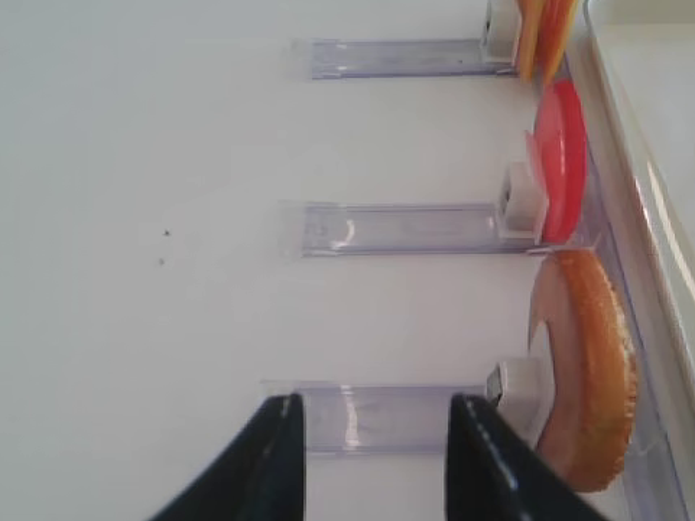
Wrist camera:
Along the camera's viewing axis, the point at (77,45) is 508 mm out.
The depth at the point at (403,425) is 328 mm.
From where the picture was taken, the point at (636,273) is about 367 mm away.
The estimated distance from the point at (636,273) to the point at (158,383) is 249 mm.
The depth gap between the point at (158,383) and the farther point at (273,54) is 146 mm.
